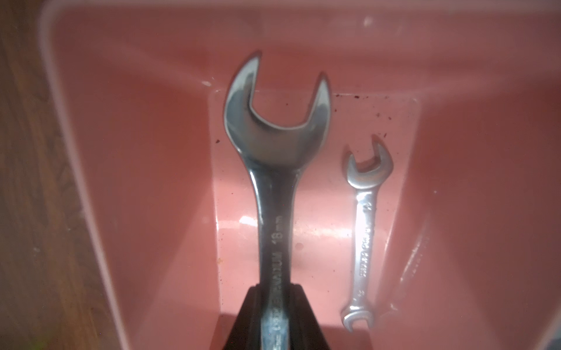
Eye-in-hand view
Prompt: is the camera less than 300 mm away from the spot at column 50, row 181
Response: yes

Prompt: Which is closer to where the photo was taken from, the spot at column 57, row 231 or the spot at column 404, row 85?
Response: the spot at column 404, row 85

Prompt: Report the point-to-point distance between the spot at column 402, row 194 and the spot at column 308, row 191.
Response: 66 mm

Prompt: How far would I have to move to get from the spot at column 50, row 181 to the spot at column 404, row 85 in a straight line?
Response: 274 mm

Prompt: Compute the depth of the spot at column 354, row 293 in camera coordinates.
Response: 166 mm

